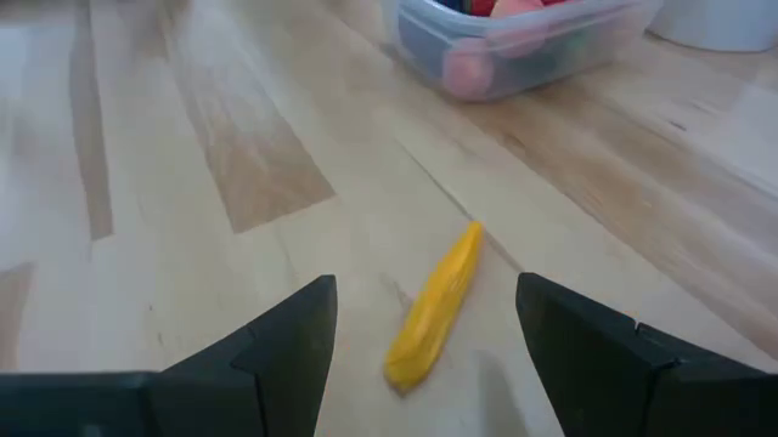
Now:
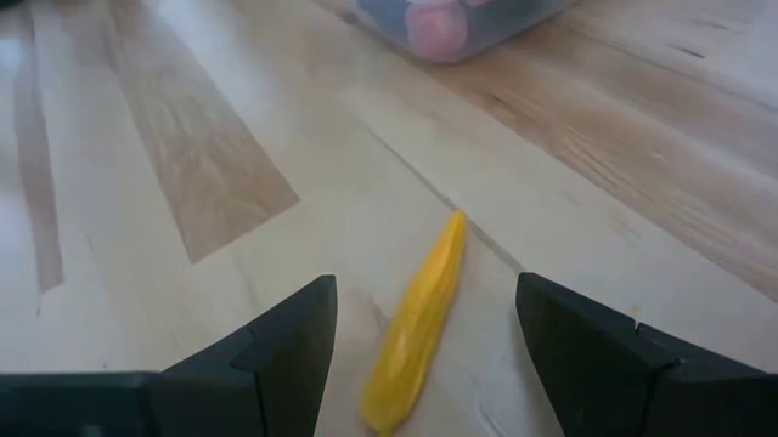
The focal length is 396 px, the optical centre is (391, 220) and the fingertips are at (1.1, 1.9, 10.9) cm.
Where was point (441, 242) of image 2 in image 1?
[461, 242]
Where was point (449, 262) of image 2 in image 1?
[468, 260]
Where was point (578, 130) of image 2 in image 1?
[582, 174]
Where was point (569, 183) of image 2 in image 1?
[572, 214]
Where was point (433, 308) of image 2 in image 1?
[450, 296]
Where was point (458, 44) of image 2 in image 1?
[485, 87]
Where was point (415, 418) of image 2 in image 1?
[431, 378]
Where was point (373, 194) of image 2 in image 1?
[402, 199]
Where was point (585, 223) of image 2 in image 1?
[583, 247]
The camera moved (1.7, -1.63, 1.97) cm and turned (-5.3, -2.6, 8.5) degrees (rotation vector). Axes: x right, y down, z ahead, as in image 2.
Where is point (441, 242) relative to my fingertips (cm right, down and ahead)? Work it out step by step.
In image 1: (461, 242)
Lens distortion: small
With the camera's turn undone = (461, 242) rotated by (5.3, 2.6, -8.5) degrees = (479, 193)
Shift in y = 193 - 242 = -49 px
Pixels from centre = 193 - 220 = -27 px
Depth = (focal length * move down - pixels from centre * move ahead) / shift = (396 * (-1.63) - (-27) * 1.97) / (-49) = (-645.48 - (-53.19)) / (-49) = -592.29 / (-49) = 12.1 cm
Right of the camera = (x - centre x) * depth / focal length = (441 - 391) * 12.1 / 396 = 1.5 cm
Down from the camera = (y - centre y) * depth / focal length = (242 - 220) * 12.1 / 396 = 0.7 cm
Offset = (right, down, depth) - fingertips = (1.5, 0.7, 12.1) - (1.1, 1.9, 10.9) = (0.4, -1.2, 1.2) cm
If I closed now, would that point be between the fingertips? no
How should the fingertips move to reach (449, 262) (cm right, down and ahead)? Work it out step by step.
In image 1: (468, 260)
Lens distortion: small
With the camera's turn undone = (468, 260) rotated by (5.3, 2.6, -8.5) degrees = (489, 210)
Shift in y = 210 - 262 = -52 px
Pixels from centre = 210 - 220 = -10 px
Depth = (focal length * move down - pixels from centre * move ahead) / shift = (396 * (-1.63) - (-10) * 1.97) / (-52) = (-645.48 - (-19.7)) / (-52) = -625.78 / (-52) = 12.0 cm
Right of the camera = (x - centre x) * depth / focal length = (449 - 391) * 12.0 / 396 = 1.8 cm
Down from the camera = (y - centre y) * depth / focal length = (262 - 220) * 12.0 / 396 = 1.3 cm
Offset = (right, down, depth) - fingertips = (1.8, 1.3, 12.0) - (1.1, 1.9, 10.9) = (0.7, -0.6, 1.1) cm
If I closed now, would that point be between the fingertips? maybe
